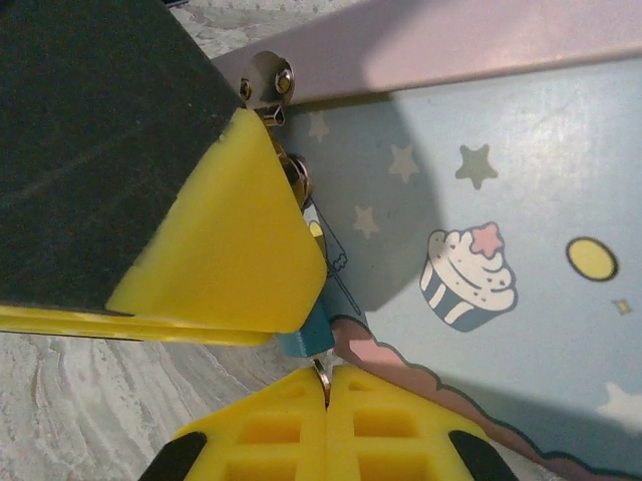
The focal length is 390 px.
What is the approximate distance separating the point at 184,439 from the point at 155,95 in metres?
0.05

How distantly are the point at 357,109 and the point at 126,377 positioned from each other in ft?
0.59

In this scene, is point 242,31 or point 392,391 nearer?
point 392,391

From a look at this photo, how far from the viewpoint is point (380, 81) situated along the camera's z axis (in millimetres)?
62

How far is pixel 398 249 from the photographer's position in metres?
0.07

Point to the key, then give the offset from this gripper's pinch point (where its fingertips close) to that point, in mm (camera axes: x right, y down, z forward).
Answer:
[321,381], offset (-1, -6, -10)

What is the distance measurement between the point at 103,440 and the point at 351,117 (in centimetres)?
17.9

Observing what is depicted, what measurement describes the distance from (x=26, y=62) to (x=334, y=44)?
44 mm

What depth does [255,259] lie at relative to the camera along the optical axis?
62mm

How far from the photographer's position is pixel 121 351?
0.660 feet

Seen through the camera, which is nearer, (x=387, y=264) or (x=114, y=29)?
(x=114, y=29)

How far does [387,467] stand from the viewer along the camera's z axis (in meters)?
0.06

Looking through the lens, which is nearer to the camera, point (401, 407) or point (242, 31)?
point (401, 407)

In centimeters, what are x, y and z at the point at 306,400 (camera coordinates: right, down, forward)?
(-0.3, 3.1, 7.5)

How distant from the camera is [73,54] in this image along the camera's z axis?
4.7 centimetres

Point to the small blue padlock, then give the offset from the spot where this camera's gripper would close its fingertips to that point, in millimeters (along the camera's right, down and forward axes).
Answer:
[303,340], offset (-5, -14, -10)

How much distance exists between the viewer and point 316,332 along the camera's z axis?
84 millimetres

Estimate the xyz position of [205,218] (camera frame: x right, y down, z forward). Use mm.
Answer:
(-16, -3, 54)

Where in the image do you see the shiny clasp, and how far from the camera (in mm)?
(266, 81), 80 mm

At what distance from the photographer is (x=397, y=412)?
71 millimetres
